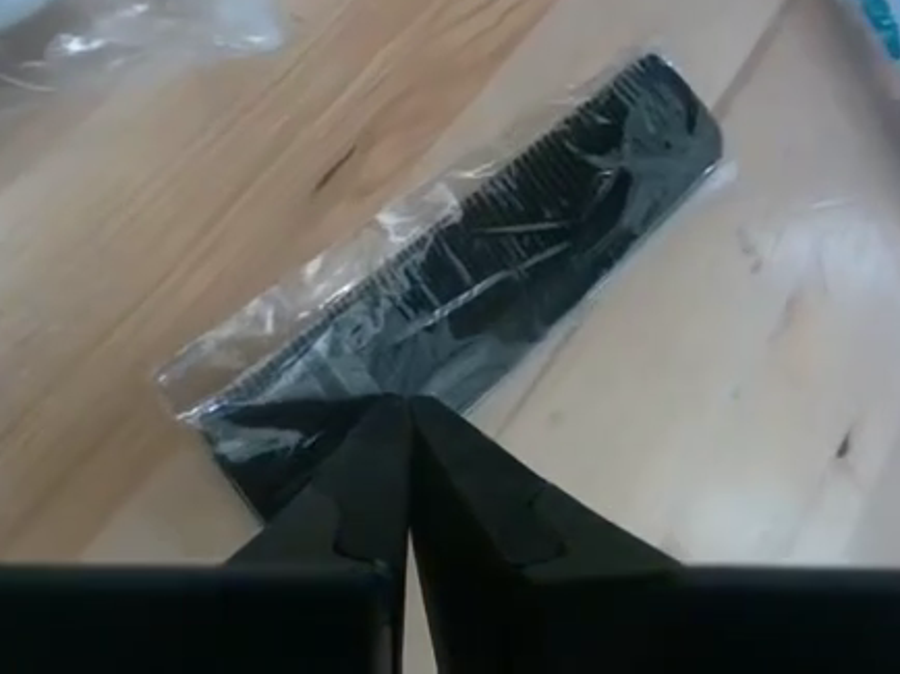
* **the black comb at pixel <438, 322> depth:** 0.118 metres
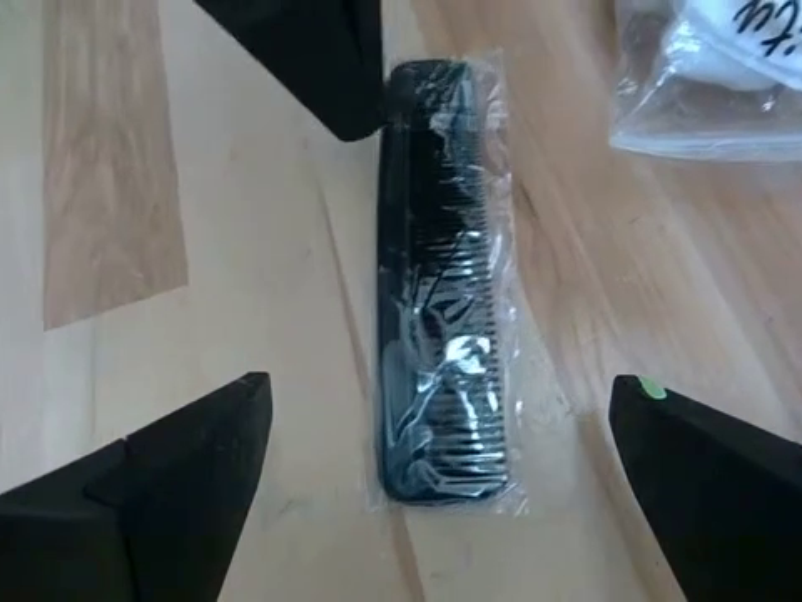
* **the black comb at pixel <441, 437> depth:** 0.127 metres
